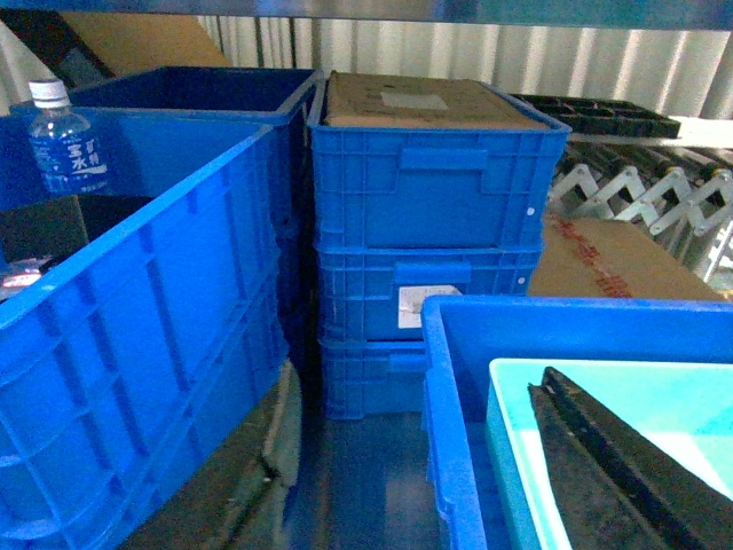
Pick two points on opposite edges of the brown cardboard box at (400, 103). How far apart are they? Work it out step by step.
Actual span ≈ 27.5 cm
Edge pixels: (328, 99), (517, 110)
Apparent span = √((517 - 328)² + (110 - 99)²) = 189 px
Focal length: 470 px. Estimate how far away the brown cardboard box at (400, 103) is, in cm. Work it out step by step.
Depth = focal length · actual span / apparent span = 470 · 27.5 / 189 = 68.4 cm
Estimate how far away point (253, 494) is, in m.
0.072
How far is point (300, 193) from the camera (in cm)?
67.4
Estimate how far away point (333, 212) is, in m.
0.583
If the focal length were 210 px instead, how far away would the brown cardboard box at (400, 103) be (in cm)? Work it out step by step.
Depth = focal length · actual span / apparent span = 210 · 27.5 / 189 = 30.6 cm
